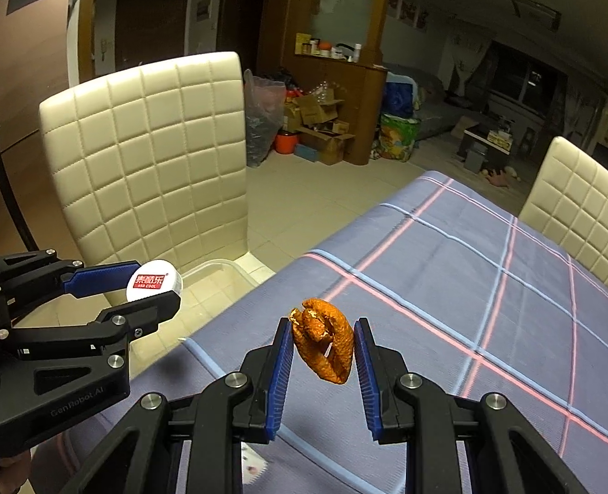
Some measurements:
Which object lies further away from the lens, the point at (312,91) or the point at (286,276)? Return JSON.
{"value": "point at (312,91)"}

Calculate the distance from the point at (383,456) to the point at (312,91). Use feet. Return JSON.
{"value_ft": 8.0}

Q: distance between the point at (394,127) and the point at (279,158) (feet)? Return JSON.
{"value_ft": 3.5}

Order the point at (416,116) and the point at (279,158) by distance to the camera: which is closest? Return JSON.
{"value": "point at (279,158)"}

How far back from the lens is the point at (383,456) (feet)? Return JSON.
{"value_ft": 0.5}

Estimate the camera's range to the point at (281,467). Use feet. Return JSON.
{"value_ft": 0.5}

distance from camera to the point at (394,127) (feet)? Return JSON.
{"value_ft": 7.6}

